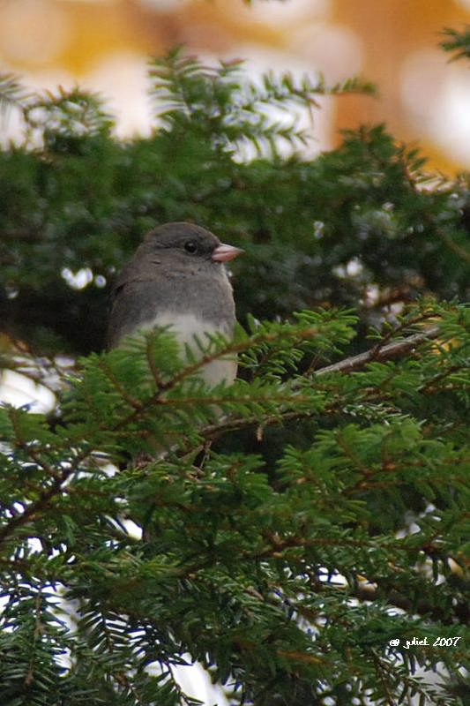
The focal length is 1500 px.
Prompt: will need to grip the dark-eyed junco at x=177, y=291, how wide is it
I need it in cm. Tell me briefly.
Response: The real-world width of the dark-eyed junco at x=177, y=291 is close to 6.9 centimeters.

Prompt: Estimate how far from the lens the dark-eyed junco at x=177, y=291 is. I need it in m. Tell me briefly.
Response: The camera is separated from the dark-eyed junco at x=177, y=291 by 0.693 meters.

